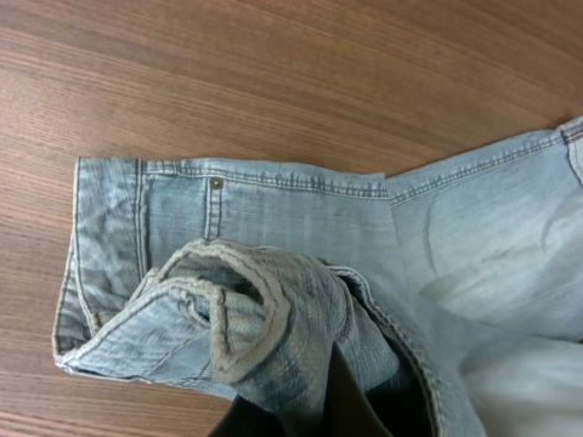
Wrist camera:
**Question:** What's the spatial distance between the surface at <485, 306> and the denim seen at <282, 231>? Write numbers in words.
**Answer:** Twenty centimetres

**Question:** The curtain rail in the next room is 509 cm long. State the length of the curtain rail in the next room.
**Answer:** 509 cm

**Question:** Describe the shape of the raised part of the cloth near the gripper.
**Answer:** It is bunched up into a curled, rounded fold.

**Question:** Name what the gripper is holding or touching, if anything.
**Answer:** A light blue denim garment

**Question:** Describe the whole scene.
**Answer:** A light blue denim garment with visible stitched seams lies on a brown surface with a wood grain pattern. Part of it is bunched up at the dark gripper at the bottom of the view, while the rest spreads out to the right.

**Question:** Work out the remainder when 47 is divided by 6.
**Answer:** 5

